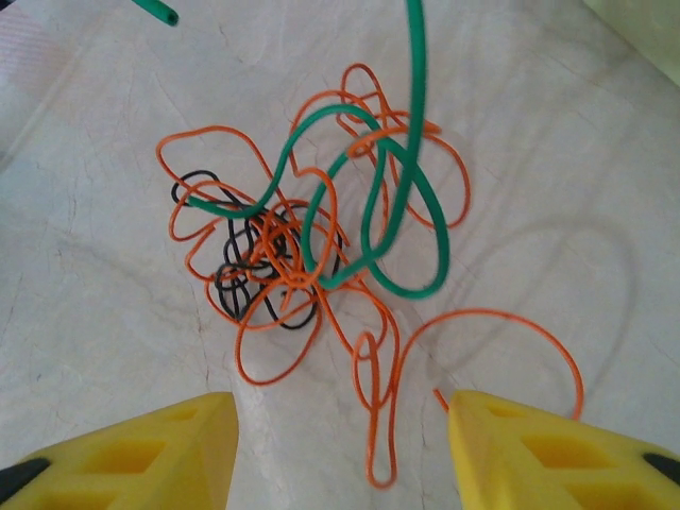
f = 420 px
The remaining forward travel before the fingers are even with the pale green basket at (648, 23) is one hundred six millimetres.
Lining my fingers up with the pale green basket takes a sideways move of one hundred thirteen millimetres to the right.
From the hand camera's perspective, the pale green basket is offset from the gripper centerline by eighty-two millimetres up.
